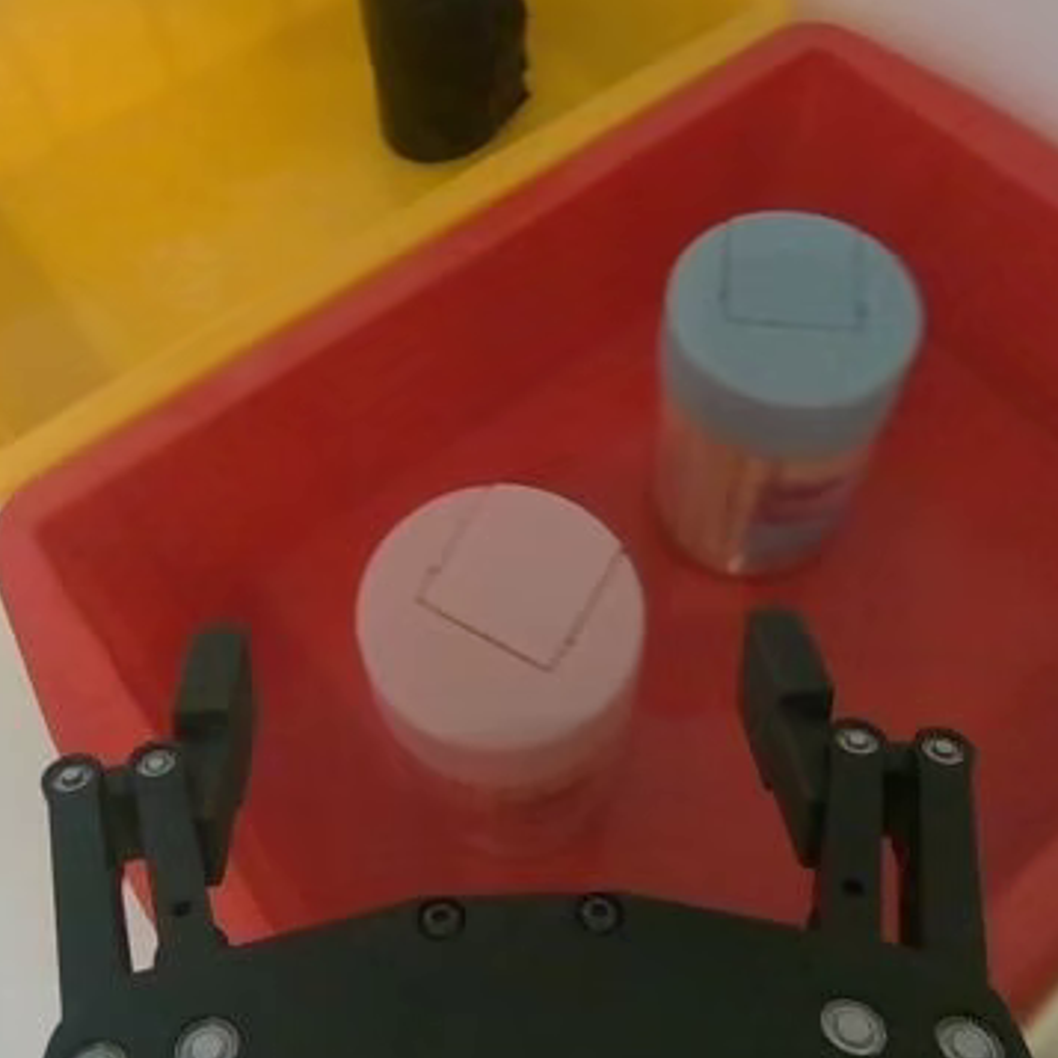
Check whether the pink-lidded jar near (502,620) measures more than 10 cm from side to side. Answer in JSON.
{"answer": false}
